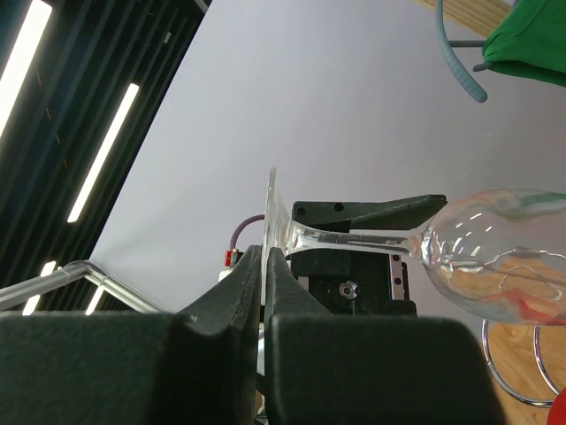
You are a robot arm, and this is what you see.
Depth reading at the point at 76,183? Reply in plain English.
99.3 in.
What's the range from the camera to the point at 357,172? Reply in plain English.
Approximately 32.2 in.
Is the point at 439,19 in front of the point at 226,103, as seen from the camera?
Yes.
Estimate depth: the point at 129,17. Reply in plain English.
The point at 129,17 sits about 86.8 in away.
